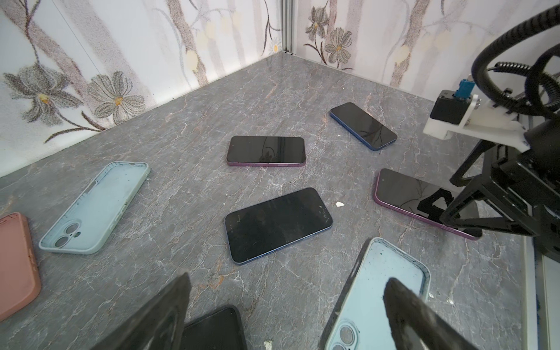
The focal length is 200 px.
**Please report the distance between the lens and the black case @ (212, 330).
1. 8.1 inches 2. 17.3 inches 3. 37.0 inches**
1. 8.1 inches

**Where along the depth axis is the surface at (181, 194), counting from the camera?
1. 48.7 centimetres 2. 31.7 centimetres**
2. 31.7 centimetres

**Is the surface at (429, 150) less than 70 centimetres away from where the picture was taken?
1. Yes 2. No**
1. Yes

